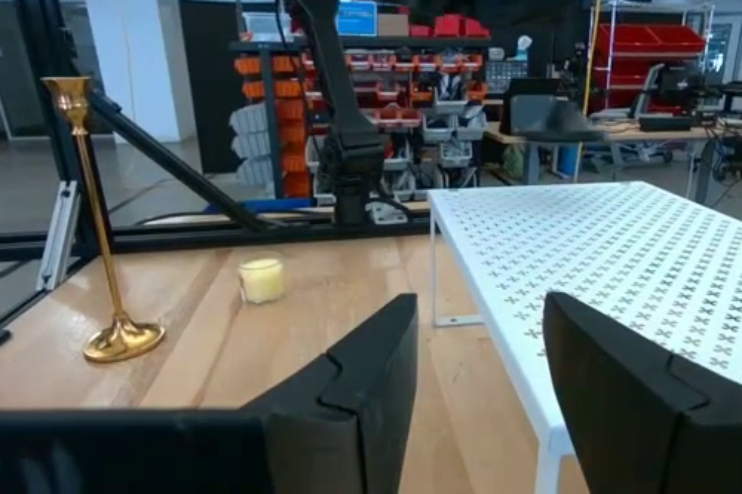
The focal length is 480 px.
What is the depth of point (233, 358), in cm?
43.3
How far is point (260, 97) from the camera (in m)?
2.928
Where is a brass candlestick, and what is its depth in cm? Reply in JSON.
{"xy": [120, 343], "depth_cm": 44.0}
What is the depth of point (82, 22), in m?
4.183
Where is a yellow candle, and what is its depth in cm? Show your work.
Location: (261, 272)
Edge pixels: (260, 258), (264, 301)
Span in pixels = sqrt((264 - 260)^2 + (301 - 258)^2) = 43 px
Actual span ≈ 4.8 cm
Distance = focal length * actual span / span in pixels = 480 * 4.8 / 43 = 53.6 cm
